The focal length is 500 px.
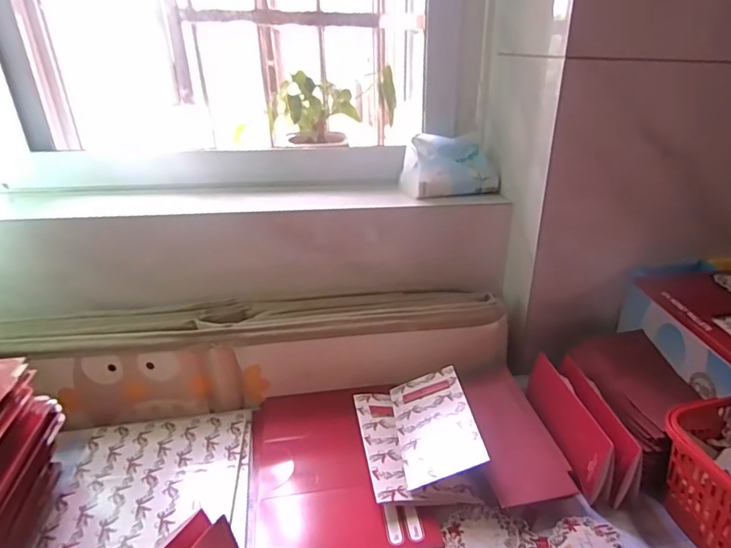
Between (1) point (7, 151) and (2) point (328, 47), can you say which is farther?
(2) point (328, 47)

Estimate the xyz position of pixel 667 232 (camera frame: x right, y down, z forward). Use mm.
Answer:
(434, -59, 686)

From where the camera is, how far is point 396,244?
3.245 feet

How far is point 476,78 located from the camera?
0.784 m

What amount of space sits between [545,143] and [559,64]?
0.085 metres

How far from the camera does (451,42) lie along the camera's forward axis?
2.505 ft

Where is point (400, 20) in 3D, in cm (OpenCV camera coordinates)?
(7.6, -49.7, 105.2)

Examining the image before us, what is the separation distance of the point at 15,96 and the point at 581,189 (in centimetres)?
75.6

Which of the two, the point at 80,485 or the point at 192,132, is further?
the point at 192,132

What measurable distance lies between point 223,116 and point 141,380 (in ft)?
1.953

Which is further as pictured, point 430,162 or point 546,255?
point 430,162

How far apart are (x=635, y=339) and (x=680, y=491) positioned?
0.230 m

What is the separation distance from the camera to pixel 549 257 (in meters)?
0.653

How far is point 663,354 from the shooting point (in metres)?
0.604

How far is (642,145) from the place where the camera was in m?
0.628

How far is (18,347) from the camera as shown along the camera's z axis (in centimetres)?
61.3

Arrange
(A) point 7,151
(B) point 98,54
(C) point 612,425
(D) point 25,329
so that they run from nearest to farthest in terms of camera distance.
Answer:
(C) point 612,425 < (D) point 25,329 < (A) point 7,151 < (B) point 98,54

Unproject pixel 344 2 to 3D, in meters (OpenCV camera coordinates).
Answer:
(-0.032, -0.514, 1.032)

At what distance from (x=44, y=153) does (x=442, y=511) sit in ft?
2.455

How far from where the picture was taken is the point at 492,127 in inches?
30.80

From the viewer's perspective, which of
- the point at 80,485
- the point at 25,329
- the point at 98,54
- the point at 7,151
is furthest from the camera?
the point at 98,54

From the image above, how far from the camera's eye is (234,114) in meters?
1.048

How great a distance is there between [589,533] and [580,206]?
1.303ft
